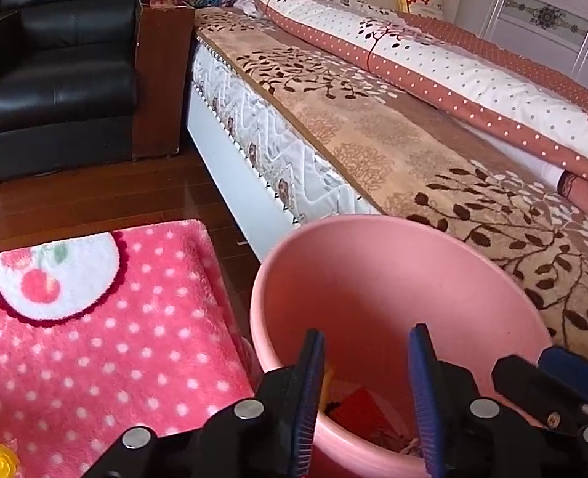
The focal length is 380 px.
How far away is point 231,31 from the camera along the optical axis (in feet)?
3.370

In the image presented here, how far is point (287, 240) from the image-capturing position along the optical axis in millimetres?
271

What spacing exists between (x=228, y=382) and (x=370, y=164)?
14.12 inches

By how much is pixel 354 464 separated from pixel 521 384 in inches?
4.27

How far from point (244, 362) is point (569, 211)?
48.2 cm

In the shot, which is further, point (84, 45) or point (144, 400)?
point (84, 45)

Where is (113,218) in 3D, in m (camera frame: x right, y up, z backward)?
(-0.541, 0.058, -1.037)

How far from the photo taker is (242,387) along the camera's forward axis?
20.9cm

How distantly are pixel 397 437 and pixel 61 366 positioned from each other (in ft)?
1.118

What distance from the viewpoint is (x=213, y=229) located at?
3.535 ft

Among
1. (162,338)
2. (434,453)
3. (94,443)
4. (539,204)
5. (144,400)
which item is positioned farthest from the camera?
(539,204)

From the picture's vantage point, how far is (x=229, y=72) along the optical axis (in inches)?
34.46

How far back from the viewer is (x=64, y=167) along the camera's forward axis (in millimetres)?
1120

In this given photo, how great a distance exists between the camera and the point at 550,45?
77.93 inches

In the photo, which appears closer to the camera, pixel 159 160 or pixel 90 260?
pixel 90 260

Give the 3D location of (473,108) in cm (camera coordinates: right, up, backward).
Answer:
(30.1, 23.0, -57.4)

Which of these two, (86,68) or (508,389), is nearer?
(508,389)

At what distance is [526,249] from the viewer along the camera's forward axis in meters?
0.357

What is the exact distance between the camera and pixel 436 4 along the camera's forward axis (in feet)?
6.006

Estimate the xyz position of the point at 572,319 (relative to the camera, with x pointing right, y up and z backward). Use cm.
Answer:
(26.2, -7.9, -28.4)

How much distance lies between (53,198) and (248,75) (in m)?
0.778

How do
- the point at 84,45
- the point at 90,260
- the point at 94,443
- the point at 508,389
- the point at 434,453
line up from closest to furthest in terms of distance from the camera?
1. the point at 434,453
2. the point at 508,389
3. the point at 94,443
4. the point at 90,260
5. the point at 84,45

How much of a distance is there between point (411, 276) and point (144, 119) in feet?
3.724
